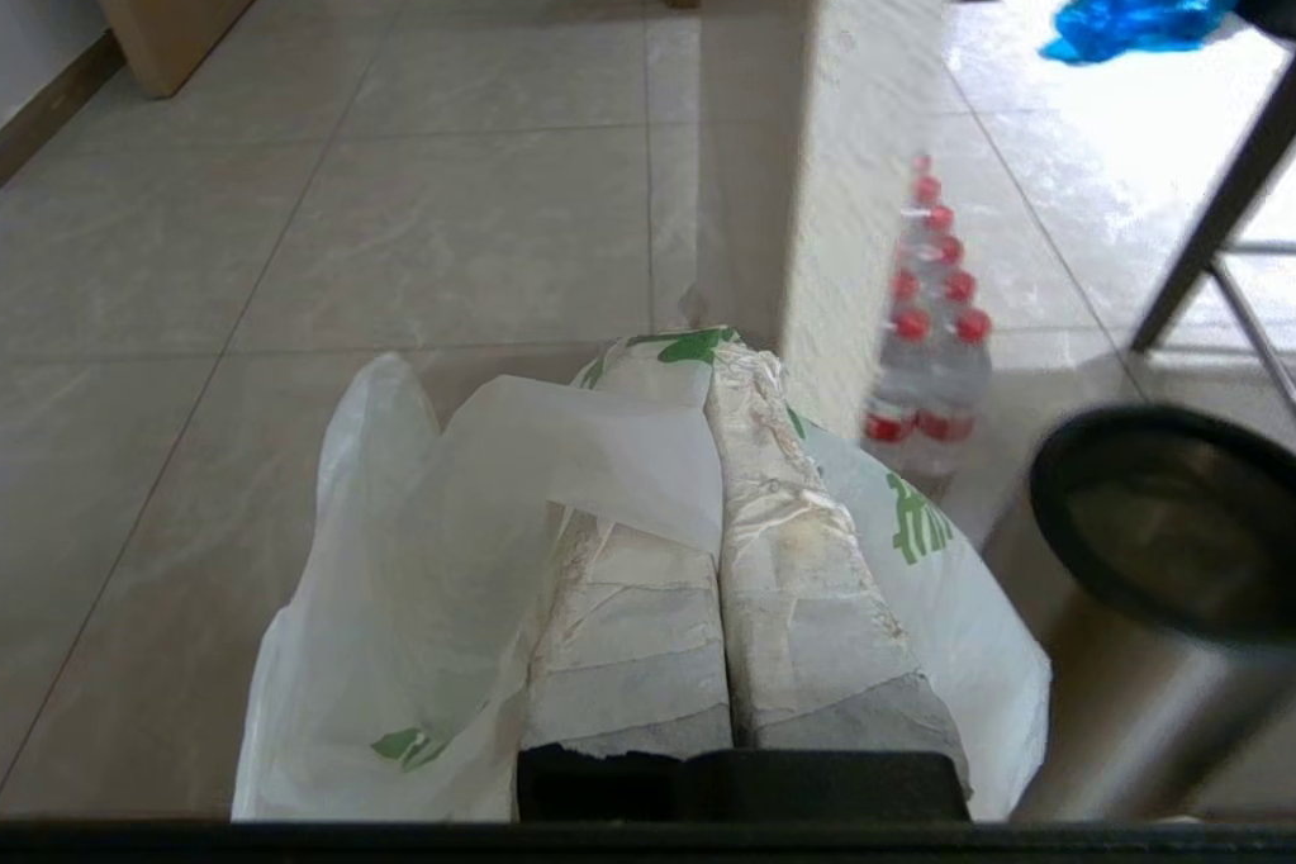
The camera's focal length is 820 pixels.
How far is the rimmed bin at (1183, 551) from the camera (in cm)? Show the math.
Physical size ≈ 25.1 cm
Opposite edges: (1167, 406), (1208, 772)
Size in pixels = √((1208 − 1167)² + (772 − 406)²) = 368 px
Distance from the camera = focal length × physical size ÷ size in pixels = 820 × 25.1 ÷ 368 = 55.9 cm
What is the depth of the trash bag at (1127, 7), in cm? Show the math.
Physical size ≈ 33.3 cm
Opposite edges: (1063, 7), (1232, 7)
Size in pixels = 1232 − 1063 = 169 px
Distance from the camera = focal length × physical size ÷ size in pixels = 820 × 33.3 ÷ 169 = 161.6 cm
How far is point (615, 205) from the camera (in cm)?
135.6
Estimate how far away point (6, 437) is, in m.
1.05
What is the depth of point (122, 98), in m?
1.74
